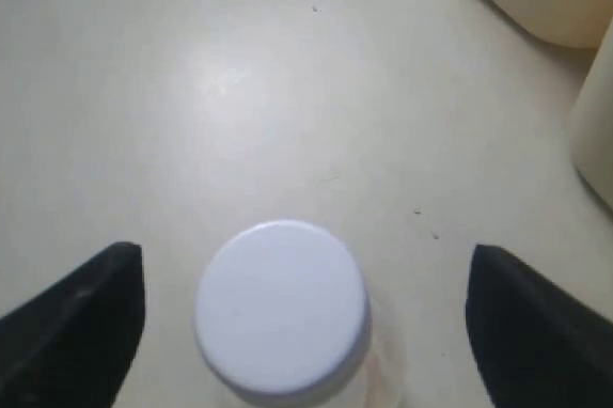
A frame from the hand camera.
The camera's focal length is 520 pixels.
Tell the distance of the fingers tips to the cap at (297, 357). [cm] Around 1.9 cm.
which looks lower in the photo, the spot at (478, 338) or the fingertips The spot at (478, 338).
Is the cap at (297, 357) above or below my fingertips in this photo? Below.
